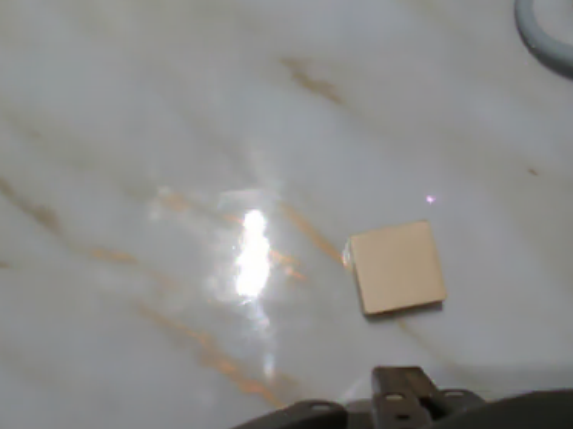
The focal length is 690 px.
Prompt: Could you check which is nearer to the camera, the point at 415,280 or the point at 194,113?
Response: It's the point at 415,280.

